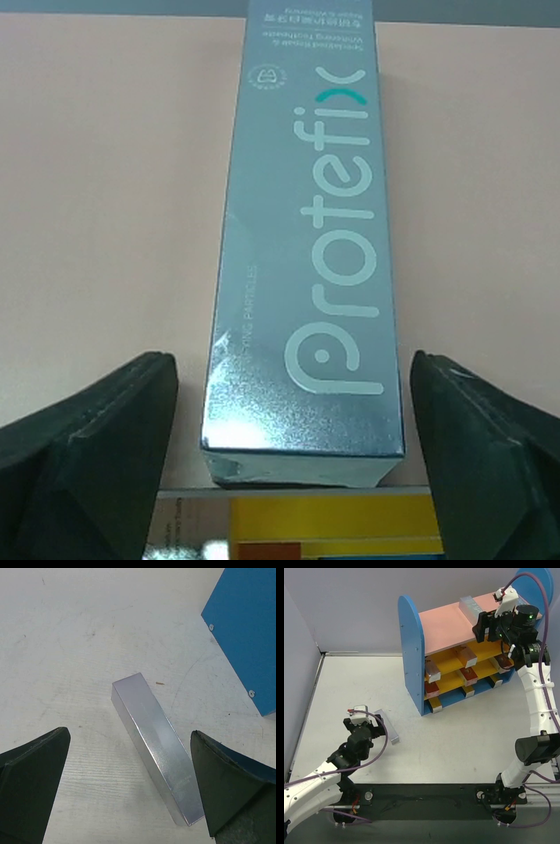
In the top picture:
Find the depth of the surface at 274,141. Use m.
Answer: The camera is 0.150 meters from the surface at 274,141.
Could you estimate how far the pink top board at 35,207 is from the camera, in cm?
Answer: Depth: 19.0 centimeters.
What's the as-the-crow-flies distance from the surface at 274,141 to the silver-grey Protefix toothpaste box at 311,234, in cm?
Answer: Straight line: 3.2 centimeters.
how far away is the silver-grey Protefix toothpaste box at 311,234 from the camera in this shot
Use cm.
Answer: About 13.4 centimeters.
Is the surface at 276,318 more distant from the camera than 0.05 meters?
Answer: Yep
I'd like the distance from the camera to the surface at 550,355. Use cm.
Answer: About 16.7 centimeters from the camera.
